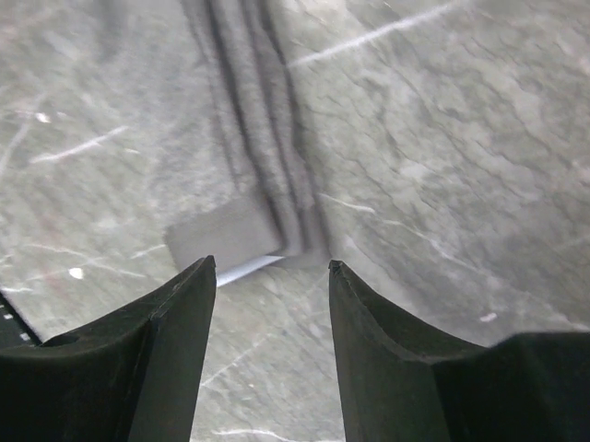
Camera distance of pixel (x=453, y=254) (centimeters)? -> Somewhere near 20.9cm.
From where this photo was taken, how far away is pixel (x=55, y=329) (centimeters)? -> That's 29.6cm.
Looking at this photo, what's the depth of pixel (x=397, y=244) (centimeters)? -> 21.5cm, roughly.
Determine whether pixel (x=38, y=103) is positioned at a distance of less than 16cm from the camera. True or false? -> false
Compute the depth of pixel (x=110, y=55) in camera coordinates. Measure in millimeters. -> Maybe 227mm.
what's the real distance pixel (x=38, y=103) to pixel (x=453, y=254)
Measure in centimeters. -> Just about 26.5cm.
